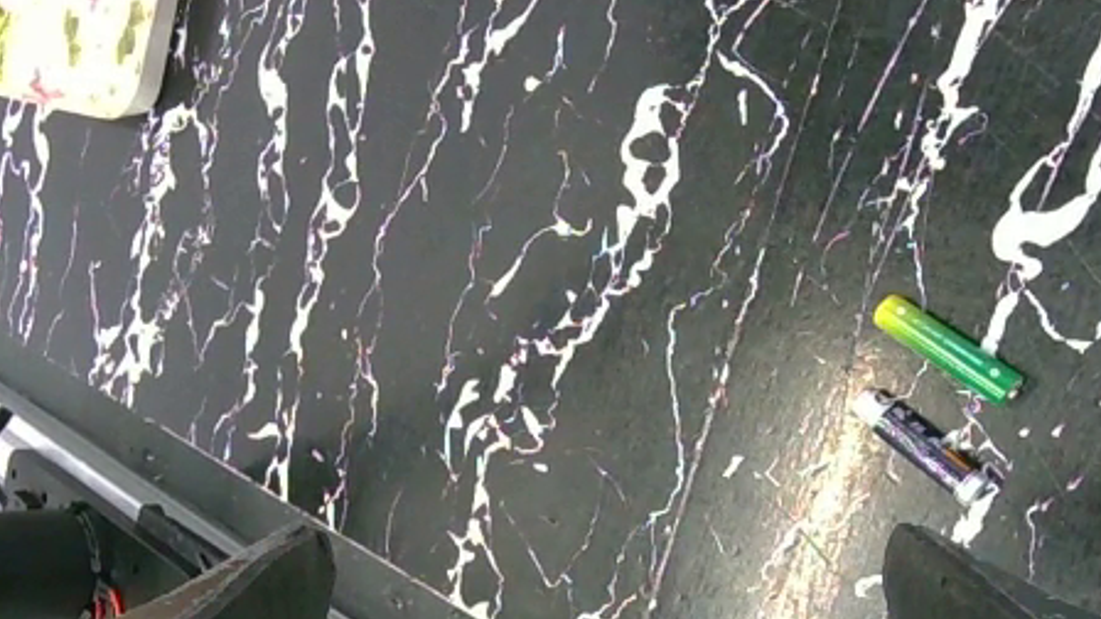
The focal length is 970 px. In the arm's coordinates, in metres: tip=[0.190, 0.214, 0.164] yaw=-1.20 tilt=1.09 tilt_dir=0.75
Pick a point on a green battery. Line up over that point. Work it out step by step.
Green battery: pixel (942, 345)
Going straight down, the gripper lands at: (929, 536)
Offset right in the image ≈ 0.010 m
Offset up in the image ≈ 0.052 m
Image right, in the arm's axes = (cos(yaw), sin(yaw)) = (cos(-1.20), sin(-1.20)) = (0.362, -0.932)
Image up, in the arm's axes = (-sin(yaw), cos(yaw)) = (0.932, 0.362)
Move = offset right × image right + offset up × image up = 0.010 × (0.362, -0.932) + 0.052 × (0.932, 0.362) = (0.052, 0.010) m
Goal = tip + move = (0.190, 0.214) + (0.052, 0.010) = (0.242, 0.224) m
Length of the move = √(0.052² + 0.010²) = 0.053 m
Lined up already (within 0.02 m)? 0.053 ≥ 0.02, so no
